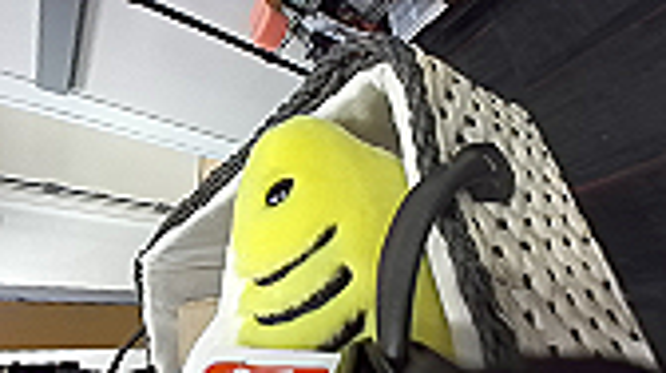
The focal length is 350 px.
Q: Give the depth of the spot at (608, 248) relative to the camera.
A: 0.736 m
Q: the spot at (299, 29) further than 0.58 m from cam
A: yes
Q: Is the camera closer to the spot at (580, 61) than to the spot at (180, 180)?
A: yes
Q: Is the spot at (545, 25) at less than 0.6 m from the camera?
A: no
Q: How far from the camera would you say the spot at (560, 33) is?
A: 0.899 m
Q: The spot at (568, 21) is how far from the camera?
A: 0.889 m
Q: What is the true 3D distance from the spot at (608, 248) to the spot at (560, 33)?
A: 0.557 m
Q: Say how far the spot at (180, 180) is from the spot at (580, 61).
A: 3.324 m
